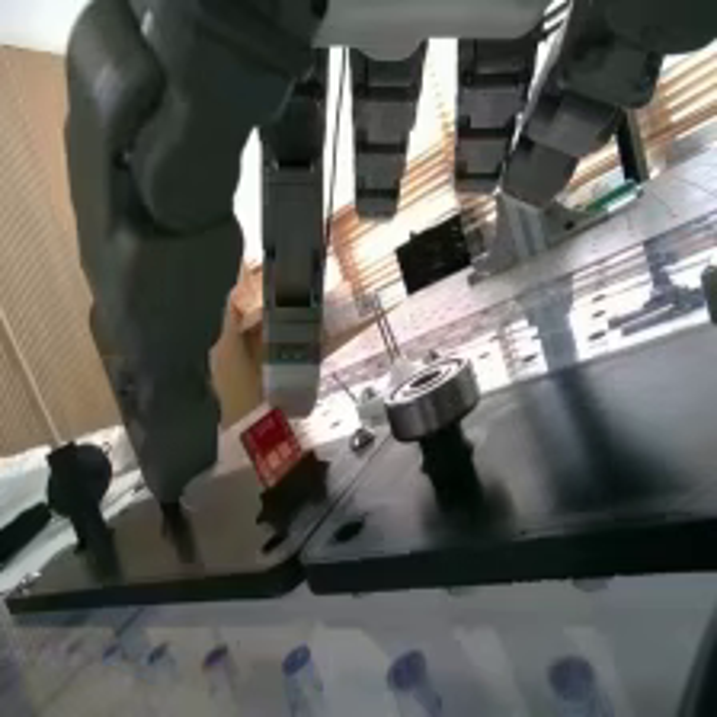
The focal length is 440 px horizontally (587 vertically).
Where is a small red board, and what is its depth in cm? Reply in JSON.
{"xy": [273, 446], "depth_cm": 14.5}
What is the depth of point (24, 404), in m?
2.14
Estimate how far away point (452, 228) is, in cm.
247.2
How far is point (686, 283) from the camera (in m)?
0.17
